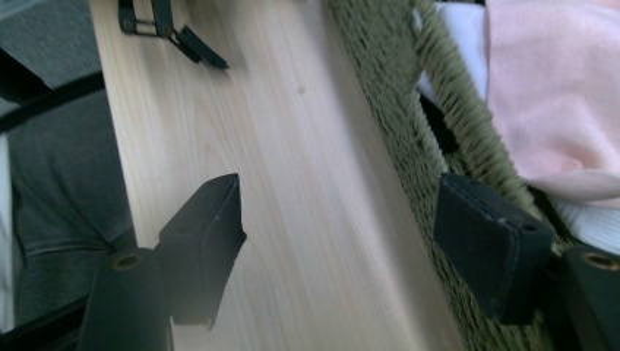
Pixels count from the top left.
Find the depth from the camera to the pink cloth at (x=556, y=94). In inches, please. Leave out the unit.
6.9
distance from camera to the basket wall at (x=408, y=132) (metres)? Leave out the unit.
0.168
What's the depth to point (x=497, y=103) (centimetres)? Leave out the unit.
18.7
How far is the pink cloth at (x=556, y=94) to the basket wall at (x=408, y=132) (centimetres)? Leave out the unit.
8.8
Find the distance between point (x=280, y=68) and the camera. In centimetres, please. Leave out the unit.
24.7
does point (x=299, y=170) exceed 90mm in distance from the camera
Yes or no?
Yes
